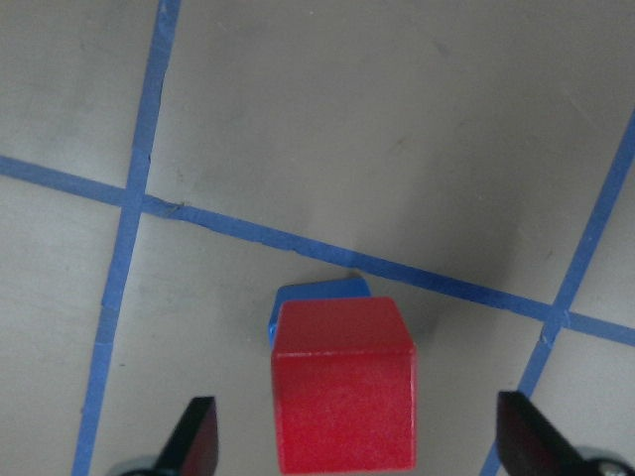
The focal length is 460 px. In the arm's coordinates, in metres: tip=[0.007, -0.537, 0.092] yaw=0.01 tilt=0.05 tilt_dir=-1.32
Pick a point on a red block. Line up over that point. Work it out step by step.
Red block: at (344, 354)
Where the gripper would land: (353, 404)
Offset right in the image ≈ -0.003 m
Offset up in the image ≈ 0.019 m
Image right, in the arm's axes = (cos(yaw), sin(yaw)) = (cos(0.01), sin(0.01)) = (1.000, 0.010)
Image up, in the arm's axes = (-sin(yaw), cos(yaw)) = (-0.010, 1.000)
Move = offset right × image right + offset up × image up = -0.003 × (1.000, 0.010) + 0.019 × (-0.010, 1.000) = (-0.003, 0.019) m
Goal = tip + move = (0.007, -0.537) + (-0.003, 0.019) = (0.004, -0.518) m
Length of the move = √((-0.003)² + 0.019²) = 0.019 m
Lined up to begin with (within 0.02 m)? 0.019 < 0.02, so yes
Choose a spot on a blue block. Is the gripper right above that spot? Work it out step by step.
Blue block: at (342, 288)
Where the gripper would land: (353, 404)
Offset right in the image ≈ 0.001 m
Offset up in the image ≈ 0.019 m
Image right, in the arm's axes = (cos(yaw), sin(yaw)) = (cos(0.01), sin(0.01)) = (1.000, 0.010)
Image up, in the arm's axes = (-sin(yaw), cos(yaw)) = (-0.010, 1.000)
Move = offset right × image right + offset up × image up = 0.001 × (1.000, 0.010) + 0.019 × (-0.010, 1.000) = (0.001, 0.019) m
Goal = tip + move = (0.007, -0.537) + (0.001, 0.019) = (0.008, -0.518) m
Length of the move = √(0.001² + 0.019²) = 0.019 m
Lined up (within 0.02 m)? 0.019 < 0.02, so yes
